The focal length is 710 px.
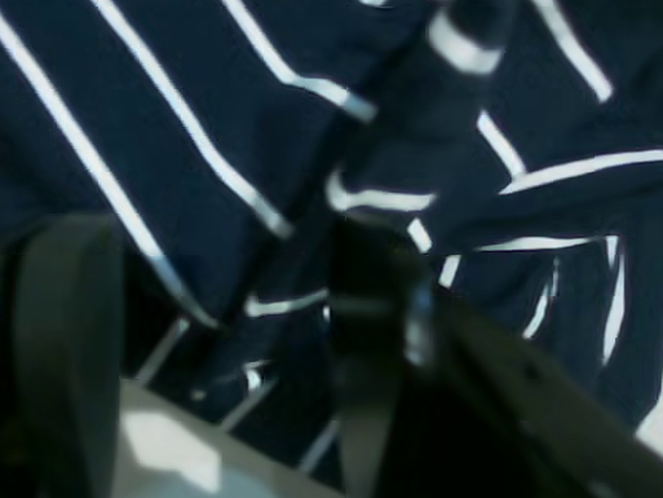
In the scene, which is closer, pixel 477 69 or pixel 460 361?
pixel 460 361

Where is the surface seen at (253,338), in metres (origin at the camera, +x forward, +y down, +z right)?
(0.181, 0.023, -0.020)

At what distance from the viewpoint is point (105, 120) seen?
0.541 feet

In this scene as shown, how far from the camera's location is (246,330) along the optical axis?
180 millimetres

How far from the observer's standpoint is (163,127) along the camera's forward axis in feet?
0.552

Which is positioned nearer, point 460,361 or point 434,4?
point 460,361

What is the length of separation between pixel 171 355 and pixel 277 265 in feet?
0.123

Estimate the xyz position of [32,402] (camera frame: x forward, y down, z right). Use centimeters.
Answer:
(8.0, 1.8, -3.5)

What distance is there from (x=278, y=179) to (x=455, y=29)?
0.053m

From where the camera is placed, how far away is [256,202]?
0.175 metres

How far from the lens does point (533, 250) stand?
17.6 centimetres

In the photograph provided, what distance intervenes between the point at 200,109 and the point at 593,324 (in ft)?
0.363

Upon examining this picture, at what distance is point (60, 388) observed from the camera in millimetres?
81

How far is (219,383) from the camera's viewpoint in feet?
0.607

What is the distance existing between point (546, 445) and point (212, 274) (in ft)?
0.393

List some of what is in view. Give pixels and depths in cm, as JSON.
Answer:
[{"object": "T-shirt", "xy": [82, 36], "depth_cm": 16.3}]

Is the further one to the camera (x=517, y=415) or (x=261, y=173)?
(x=261, y=173)

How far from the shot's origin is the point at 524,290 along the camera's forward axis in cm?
17.6
